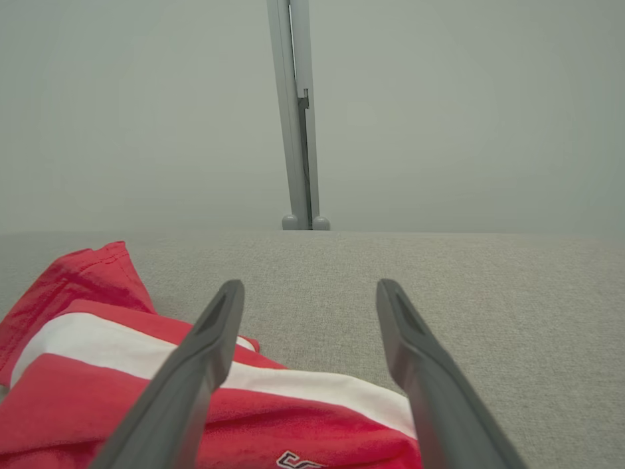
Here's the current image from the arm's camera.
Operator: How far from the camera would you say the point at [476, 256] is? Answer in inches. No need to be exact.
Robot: 14 in
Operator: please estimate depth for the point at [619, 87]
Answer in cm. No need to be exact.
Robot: 56 cm
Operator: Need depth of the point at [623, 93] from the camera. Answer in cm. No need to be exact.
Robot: 56 cm
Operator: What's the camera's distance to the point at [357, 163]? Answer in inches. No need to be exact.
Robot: 28 in
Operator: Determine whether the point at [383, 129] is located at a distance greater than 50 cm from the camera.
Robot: Yes
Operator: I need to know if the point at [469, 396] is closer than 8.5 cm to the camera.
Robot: Yes
